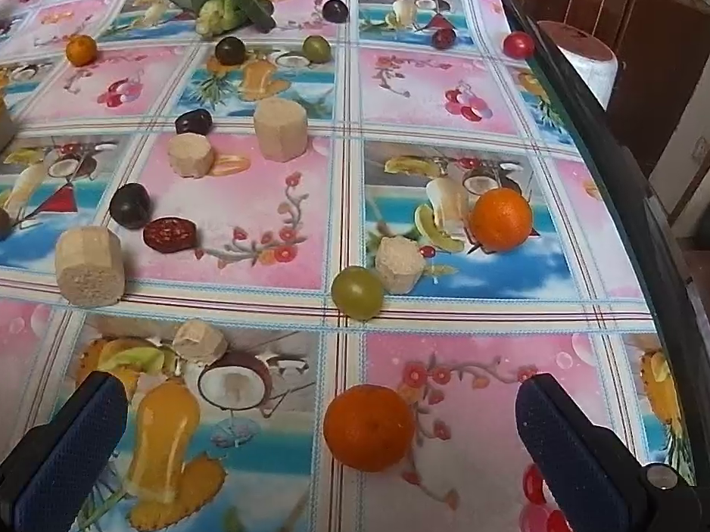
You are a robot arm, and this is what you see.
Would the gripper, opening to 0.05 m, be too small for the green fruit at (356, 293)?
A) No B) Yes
A
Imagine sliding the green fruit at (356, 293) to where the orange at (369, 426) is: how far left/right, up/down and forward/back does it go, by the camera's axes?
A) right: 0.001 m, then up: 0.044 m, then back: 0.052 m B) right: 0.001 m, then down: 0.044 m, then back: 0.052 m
B
